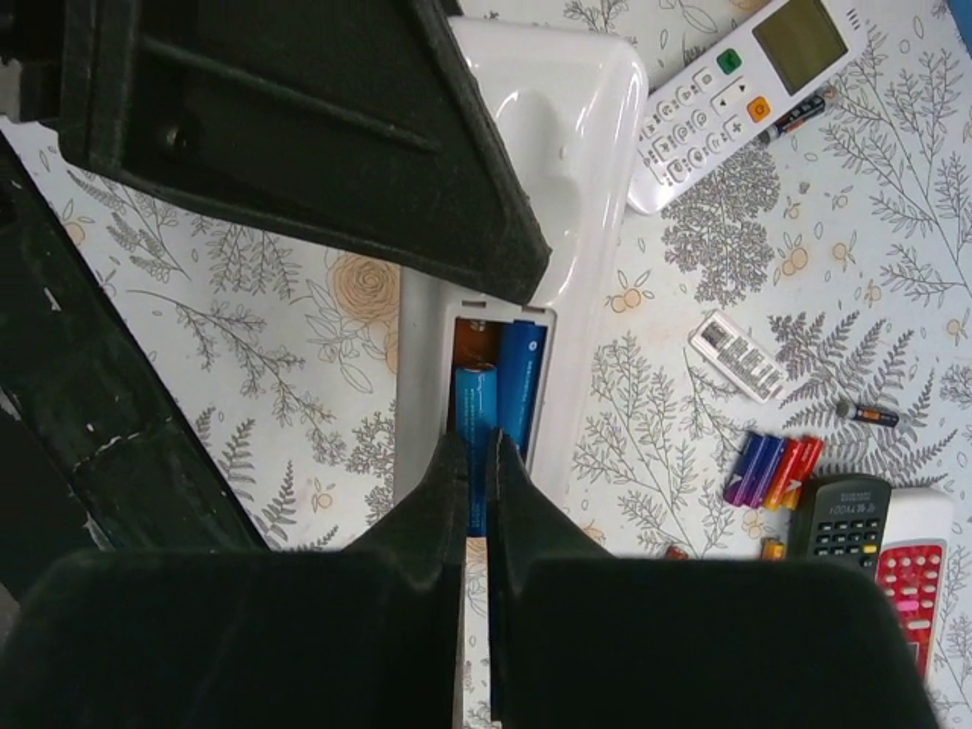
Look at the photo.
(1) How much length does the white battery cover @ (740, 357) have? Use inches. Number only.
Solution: 2.3
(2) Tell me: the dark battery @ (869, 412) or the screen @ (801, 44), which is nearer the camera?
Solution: screen
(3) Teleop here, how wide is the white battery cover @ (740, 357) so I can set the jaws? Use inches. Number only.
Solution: 0.9
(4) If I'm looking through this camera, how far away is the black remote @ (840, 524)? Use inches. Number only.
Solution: 12.8
